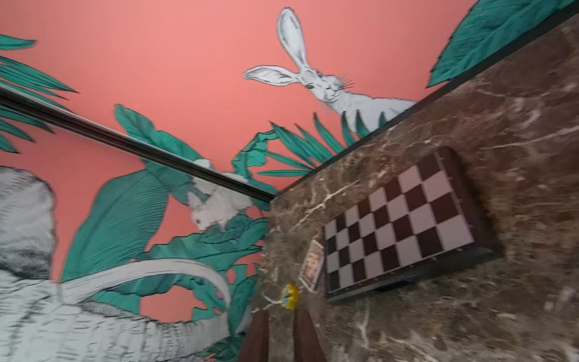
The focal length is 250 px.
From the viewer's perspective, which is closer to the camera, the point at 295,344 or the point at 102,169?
the point at 295,344

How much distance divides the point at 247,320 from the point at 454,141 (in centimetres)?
75.1

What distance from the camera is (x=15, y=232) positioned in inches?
23.63

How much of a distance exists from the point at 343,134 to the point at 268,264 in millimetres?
436

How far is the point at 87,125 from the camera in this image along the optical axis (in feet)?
2.413

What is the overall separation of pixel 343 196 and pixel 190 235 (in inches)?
20.51

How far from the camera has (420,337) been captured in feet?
1.107

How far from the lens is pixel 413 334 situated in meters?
0.347

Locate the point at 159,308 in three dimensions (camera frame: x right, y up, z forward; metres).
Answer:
(-0.370, -0.336, 0.710)

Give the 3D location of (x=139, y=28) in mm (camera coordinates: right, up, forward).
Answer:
(-286, 271, 458)

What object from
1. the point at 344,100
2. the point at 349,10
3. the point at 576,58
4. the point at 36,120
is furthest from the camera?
the point at 36,120

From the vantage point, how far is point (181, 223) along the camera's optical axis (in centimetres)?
80.7

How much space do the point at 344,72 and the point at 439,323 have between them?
15.36 inches

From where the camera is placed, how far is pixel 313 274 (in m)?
0.549

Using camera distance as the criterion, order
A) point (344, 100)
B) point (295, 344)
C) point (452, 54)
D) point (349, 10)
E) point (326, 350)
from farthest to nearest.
point (344, 100) → point (326, 350) → point (452, 54) → point (349, 10) → point (295, 344)

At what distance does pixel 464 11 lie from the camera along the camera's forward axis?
35.4 centimetres

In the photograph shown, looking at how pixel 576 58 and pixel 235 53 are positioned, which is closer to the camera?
pixel 576 58

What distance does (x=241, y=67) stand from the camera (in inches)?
19.57

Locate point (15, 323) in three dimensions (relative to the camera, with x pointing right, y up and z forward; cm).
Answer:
(-62.8, -30.3, 55.9)

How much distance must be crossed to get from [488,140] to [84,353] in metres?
0.918

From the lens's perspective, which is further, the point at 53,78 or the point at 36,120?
the point at 36,120

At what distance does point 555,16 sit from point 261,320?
47.8 cm

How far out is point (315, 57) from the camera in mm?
451
